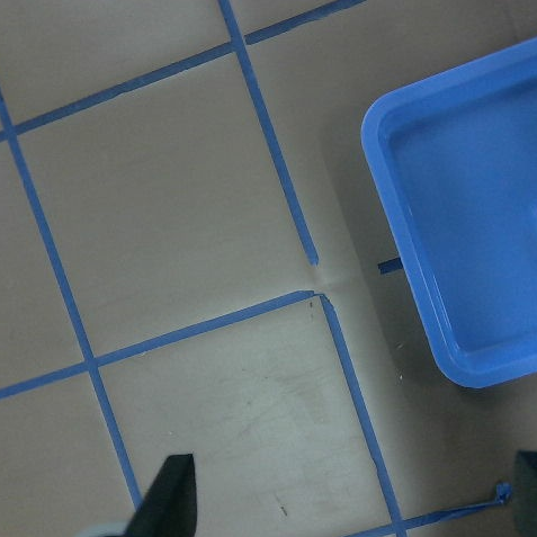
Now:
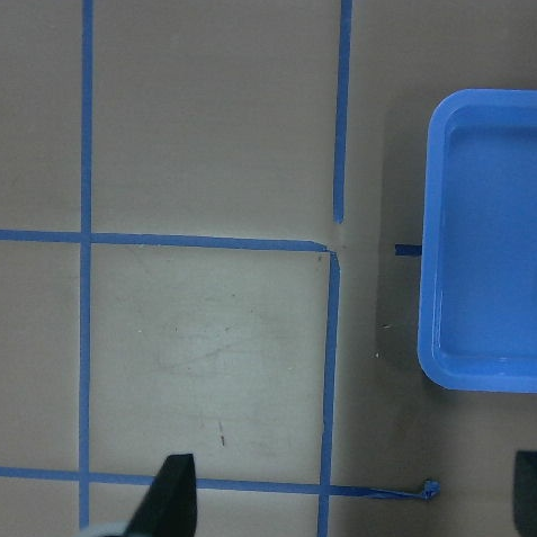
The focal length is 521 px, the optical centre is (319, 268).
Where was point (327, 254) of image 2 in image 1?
[316, 298]
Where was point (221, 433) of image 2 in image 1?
[280, 505]
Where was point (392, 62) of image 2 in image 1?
[308, 96]
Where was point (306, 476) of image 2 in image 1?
[377, 519]
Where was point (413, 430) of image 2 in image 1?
[465, 438]
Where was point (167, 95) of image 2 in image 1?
[116, 206]
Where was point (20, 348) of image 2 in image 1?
[69, 487]
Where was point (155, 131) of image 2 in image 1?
[118, 243]
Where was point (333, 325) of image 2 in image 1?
[348, 363]
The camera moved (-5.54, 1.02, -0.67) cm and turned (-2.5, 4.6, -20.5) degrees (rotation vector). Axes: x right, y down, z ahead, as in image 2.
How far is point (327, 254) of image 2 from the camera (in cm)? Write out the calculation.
In image 1: (316, 298)
Lens distortion: small
Corrected for the turn = (316, 298) rotated by (2.5, -4.6, 20.5) degrees = (269, 265)
Parallax in x = 269 - 327 = -58 px
Pixels from centre = 269 - 319 = -50 px
Depth = (focal length × move right - pixels from centre × move ahead) / parallax = (521 × (-5.54) - (-50) × (-0.67)) / (-58) = (-2886.34 - 33.5) / (-58) = -2919.84 / (-58) = 50.3 cm
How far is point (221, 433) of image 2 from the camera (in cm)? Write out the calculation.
In image 1: (280, 505)
Lens distortion: small
Corrected for the turn = (280, 505) rotated by (2.5, -4.6, 20.5) degrees = (163, 446)
Parallax in x = 163 - 221 = -58 px
Pixels from centre = 163 - 319 = -156 px
Depth = (focal length × move right - pixels from centre × move ahead) / parallax = (521 × (-5.54) - (-156) × (-0.67)) / (-58) = (-2886.34 - 104.52) / (-58) = -2990.86 / (-58) = 51.6 cm
